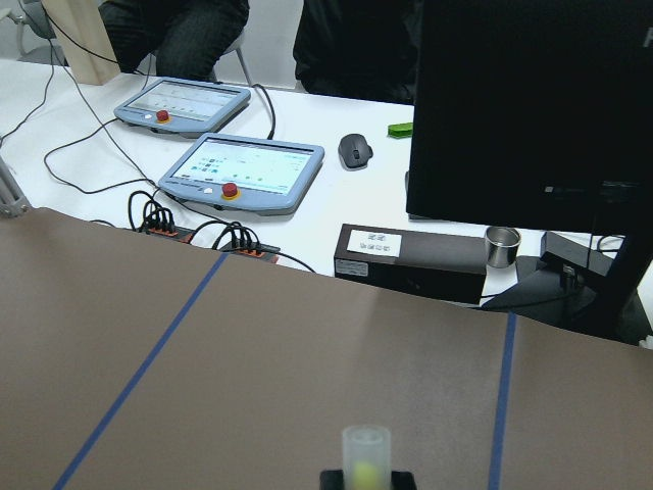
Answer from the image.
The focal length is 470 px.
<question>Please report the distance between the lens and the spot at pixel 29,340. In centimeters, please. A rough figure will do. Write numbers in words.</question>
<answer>Sixty centimetres</answer>
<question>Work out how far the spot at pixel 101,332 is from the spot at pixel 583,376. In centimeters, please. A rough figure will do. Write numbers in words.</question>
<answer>Fifty-eight centimetres</answer>
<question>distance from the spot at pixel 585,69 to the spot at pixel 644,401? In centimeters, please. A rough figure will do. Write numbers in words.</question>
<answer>Thirty-five centimetres</answer>
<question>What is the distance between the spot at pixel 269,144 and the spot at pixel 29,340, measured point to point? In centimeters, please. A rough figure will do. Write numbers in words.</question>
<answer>Sixty-two centimetres</answer>
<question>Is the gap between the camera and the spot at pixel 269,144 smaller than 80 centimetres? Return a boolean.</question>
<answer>False</answer>
